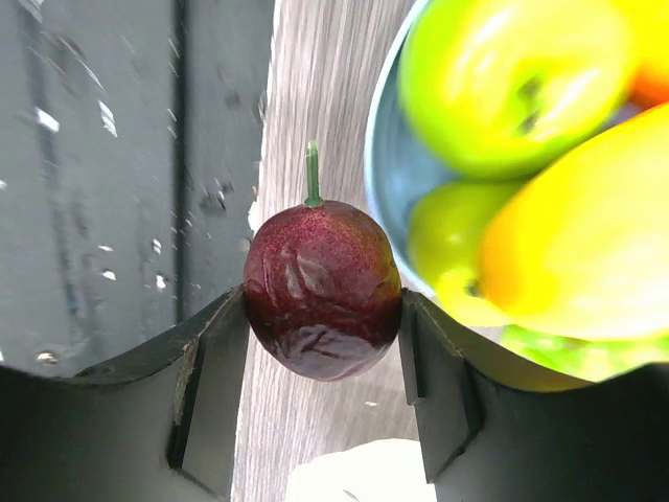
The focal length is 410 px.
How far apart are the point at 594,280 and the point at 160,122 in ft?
0.629

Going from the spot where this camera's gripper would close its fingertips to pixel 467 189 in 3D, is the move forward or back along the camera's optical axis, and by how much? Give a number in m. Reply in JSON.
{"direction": "forward", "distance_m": 0.024}

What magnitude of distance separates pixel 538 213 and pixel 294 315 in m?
0.081

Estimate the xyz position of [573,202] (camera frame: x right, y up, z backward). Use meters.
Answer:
(0.069, 0.014, -0.119)

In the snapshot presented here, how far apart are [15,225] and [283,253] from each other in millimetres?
174

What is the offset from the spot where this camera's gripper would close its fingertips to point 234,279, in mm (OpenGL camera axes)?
(-61, 0, -108)

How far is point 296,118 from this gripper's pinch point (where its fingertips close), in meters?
0.099

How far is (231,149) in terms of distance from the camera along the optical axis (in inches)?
8.75

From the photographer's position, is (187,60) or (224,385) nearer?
(224,385)

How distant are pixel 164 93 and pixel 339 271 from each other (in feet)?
0.434

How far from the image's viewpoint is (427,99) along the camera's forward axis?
0.142 m

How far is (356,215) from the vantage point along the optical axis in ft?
0.450

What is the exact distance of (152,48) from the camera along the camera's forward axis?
0.594 feet

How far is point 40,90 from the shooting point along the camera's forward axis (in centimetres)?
18.3

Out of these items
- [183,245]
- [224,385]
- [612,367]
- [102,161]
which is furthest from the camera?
[183,245]

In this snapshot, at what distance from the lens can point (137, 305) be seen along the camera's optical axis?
244 mm

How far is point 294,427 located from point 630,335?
248 millimetres

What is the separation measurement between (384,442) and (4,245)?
0.285m

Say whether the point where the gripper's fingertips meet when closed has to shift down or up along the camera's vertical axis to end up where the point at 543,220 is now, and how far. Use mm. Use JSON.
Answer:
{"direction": "up", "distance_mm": 27}

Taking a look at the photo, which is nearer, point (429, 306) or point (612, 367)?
point (429, 306)

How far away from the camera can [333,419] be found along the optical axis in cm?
30.8

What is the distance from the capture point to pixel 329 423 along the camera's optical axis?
30.9 cm

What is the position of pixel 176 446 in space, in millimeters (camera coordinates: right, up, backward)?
(-30, -37, -77)

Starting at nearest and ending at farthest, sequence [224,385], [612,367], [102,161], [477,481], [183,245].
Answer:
[477,481], [224,385], [612,367], [102,161], [183,245]

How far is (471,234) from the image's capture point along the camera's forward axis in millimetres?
165

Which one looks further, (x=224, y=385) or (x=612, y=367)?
(x=612, y=367)

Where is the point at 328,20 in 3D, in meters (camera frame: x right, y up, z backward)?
(-0.003, 0.103, -0.182)
